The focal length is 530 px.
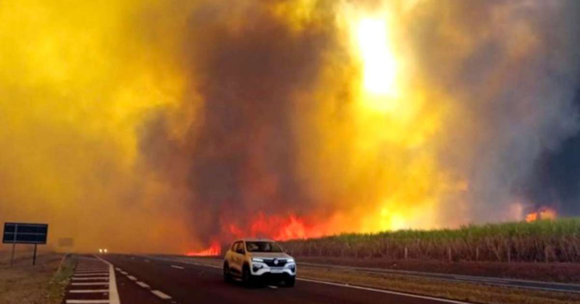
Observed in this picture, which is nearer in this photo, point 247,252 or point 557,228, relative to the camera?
point 247,252

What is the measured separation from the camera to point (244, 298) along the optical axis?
1727 centimetres

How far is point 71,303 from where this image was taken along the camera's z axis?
16312 millimetres

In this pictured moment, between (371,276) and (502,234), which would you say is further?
(502,234)

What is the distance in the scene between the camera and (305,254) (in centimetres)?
7431

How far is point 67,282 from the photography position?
26375 millimetres

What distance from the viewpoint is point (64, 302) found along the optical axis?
16500mm

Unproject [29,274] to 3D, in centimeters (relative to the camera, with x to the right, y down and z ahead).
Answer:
(-1781, 838, 3603)

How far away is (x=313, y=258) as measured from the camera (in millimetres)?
65062

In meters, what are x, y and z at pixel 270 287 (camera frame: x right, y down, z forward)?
(-0.82, 5.85, 22.72)

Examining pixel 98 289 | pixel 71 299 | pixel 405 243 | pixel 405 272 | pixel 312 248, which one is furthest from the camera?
pixel 312 248

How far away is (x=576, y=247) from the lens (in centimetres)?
3444

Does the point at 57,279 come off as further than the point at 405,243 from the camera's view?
No

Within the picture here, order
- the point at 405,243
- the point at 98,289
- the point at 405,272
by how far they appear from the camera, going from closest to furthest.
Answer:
the point at 98,289, the point at 405,272, the point at 405,243

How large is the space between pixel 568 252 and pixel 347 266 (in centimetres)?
1921

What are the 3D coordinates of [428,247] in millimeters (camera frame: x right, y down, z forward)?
(12617, 8711, 47812)

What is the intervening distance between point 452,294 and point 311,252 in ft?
176

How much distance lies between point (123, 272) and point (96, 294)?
14686 millimetres

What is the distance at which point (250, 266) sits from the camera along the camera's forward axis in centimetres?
2245

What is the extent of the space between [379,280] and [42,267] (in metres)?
36.5

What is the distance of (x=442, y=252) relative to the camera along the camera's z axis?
45688 millimetres

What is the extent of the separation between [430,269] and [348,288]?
67.9 feet

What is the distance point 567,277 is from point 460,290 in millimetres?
13475
